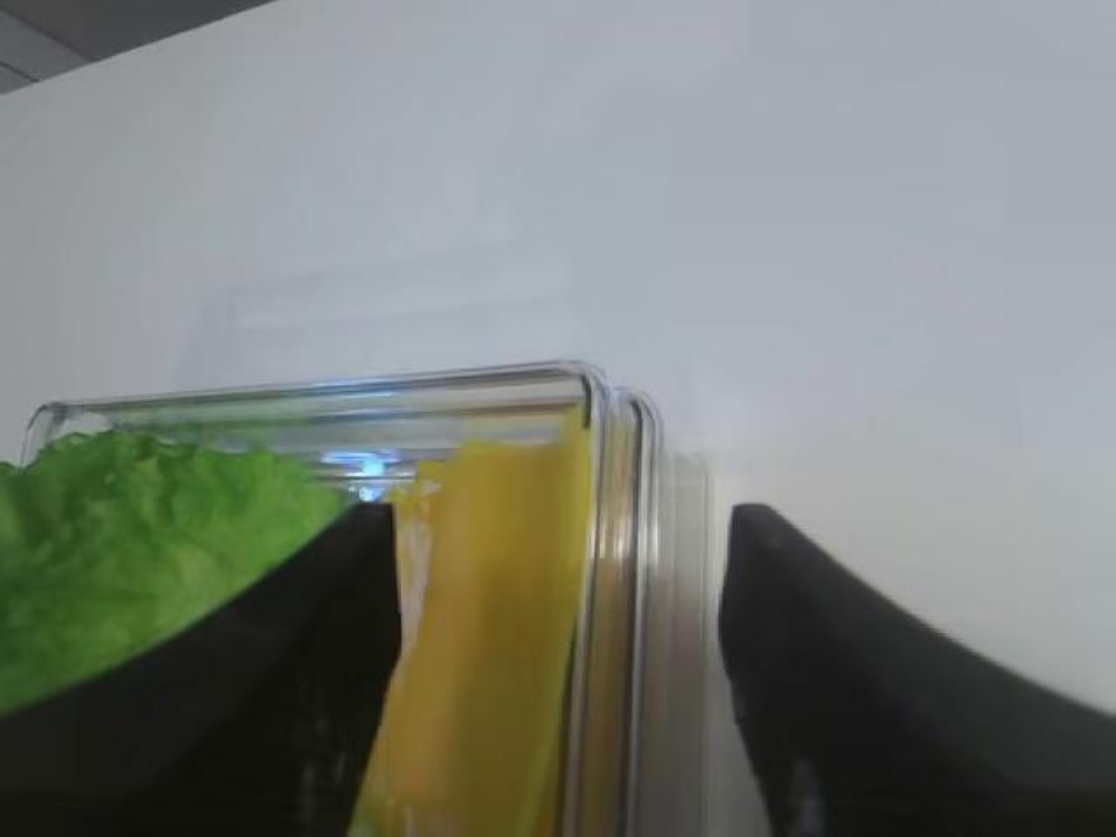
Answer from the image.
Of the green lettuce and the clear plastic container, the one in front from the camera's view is the clear plastic container.
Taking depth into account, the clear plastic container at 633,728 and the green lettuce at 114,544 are 17.1cm apart.
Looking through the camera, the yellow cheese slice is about 18.6cm away.
